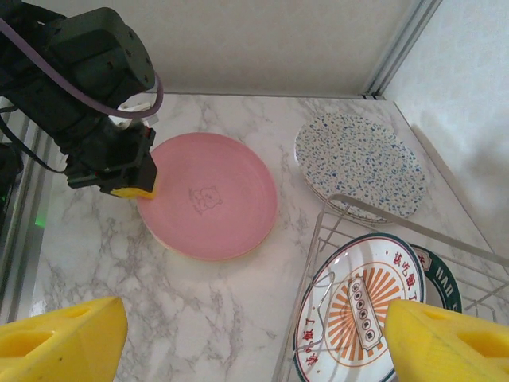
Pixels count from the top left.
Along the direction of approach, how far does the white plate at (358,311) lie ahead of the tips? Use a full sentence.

In the gripper's forward direction, the gap from the tips to the white plate at (358,311) measures 17.6 cm.

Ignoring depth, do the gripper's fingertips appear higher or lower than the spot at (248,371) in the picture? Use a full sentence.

In the picture, the gripper's fingertips appear higher than the spot at (248,371).

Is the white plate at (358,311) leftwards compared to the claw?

no

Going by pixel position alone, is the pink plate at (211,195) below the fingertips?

No.

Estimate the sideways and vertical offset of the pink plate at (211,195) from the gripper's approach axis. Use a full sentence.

The alignment correction needed for the pink plate at (211,195) in the gripper's own frame is 7.0 cm to the left and 12.7 cm down.

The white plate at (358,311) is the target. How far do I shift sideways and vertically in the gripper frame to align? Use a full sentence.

To center the white plate at (358,311) on the tool axis, the gripper moves 10.6 cm to the right and 17.6 cm down.

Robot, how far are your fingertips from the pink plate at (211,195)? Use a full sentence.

Right now, the pink plate at (211,195) is 38.6 cm from the gripper tips.

